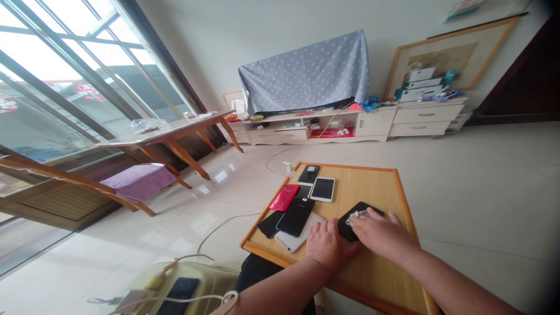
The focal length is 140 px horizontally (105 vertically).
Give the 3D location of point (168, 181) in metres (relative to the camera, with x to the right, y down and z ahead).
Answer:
(-1.109, 0.256, 1.372)

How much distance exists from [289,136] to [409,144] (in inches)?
53.71

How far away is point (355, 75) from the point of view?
4.422ft

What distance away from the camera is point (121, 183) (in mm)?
1226

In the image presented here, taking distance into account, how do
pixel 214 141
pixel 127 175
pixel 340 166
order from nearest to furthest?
pixel 340 166
pixel 127 175
pixel 214 141

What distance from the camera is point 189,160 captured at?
1544mm

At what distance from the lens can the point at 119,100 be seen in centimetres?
157.8

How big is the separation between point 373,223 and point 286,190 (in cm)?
31.9

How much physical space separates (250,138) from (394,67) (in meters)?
1.99

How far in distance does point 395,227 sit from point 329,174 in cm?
35.1

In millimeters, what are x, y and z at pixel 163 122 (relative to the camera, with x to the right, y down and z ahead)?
(-1411, -616, 1677)

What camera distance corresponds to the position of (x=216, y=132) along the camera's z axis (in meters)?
2.61

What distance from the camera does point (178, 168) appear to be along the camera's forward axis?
2294mm

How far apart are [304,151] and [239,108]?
3.92m

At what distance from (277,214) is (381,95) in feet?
6.78

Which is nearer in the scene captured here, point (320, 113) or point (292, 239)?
point (292, 239)

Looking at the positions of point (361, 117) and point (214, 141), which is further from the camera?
point (214, 141)

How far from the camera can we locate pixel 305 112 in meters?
1.80

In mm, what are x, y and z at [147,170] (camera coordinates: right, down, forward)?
(-1280, 108, 1334)

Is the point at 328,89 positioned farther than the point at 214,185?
No

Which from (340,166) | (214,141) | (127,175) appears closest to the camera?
(340,166)

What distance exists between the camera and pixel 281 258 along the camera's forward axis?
36.9 centimetres

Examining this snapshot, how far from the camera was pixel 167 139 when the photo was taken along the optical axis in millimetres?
1203
